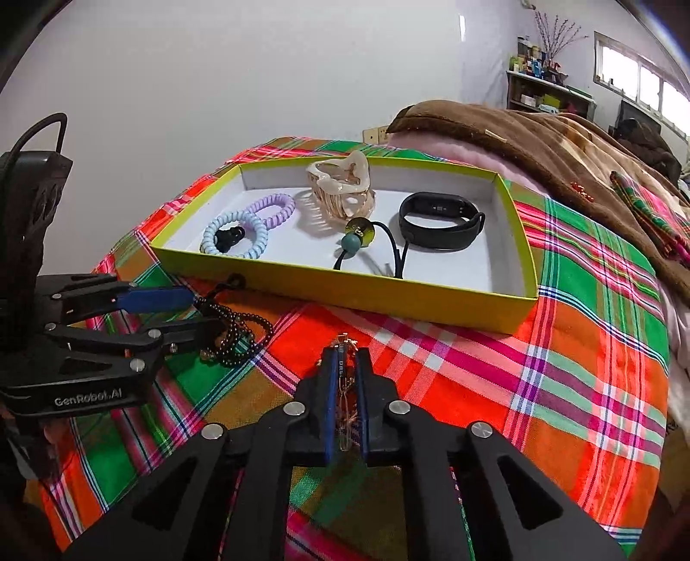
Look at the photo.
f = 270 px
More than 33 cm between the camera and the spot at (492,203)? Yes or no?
No.
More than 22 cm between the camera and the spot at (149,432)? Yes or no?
No.
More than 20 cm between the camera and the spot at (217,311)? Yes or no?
No.
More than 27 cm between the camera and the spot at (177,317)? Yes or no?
No.
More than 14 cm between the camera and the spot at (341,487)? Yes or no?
No.
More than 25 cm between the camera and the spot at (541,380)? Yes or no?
No.
